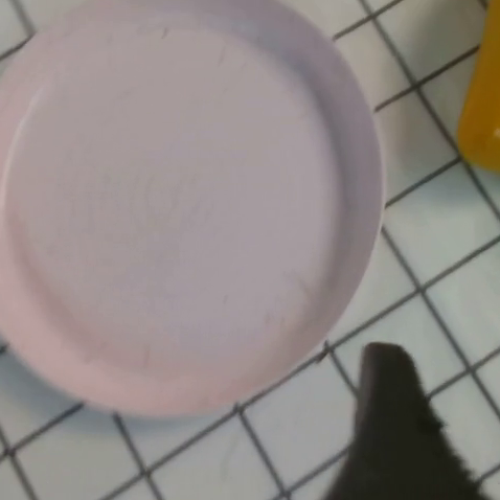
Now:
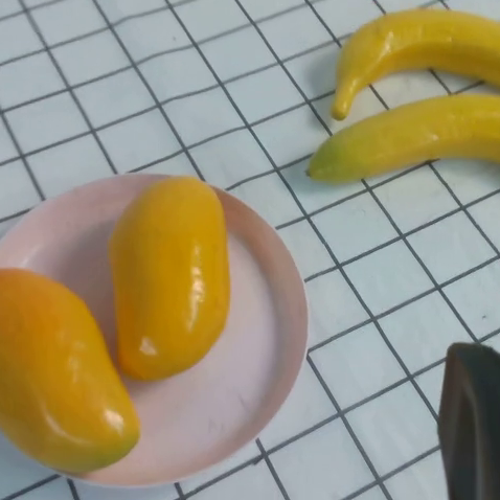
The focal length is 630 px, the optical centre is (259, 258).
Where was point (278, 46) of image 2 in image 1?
out of view
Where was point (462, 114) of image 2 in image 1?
out of view
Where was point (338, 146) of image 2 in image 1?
out of view
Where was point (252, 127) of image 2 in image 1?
out of view
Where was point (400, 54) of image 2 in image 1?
out of view
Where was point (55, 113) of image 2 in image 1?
out of view
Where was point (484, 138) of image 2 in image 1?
out of view
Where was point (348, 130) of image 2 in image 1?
out of view
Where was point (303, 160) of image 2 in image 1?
out of view
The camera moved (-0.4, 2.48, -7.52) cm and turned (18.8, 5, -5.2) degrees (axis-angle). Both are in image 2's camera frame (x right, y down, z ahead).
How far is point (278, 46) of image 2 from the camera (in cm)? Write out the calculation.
In image 1: out of view, so can't triangulate
Estimated depth ≈ 46.3 cm
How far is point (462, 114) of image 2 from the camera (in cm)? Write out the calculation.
In image 1: out of view, so can't triangulate
Estimated depth ≈ 39.9 cm
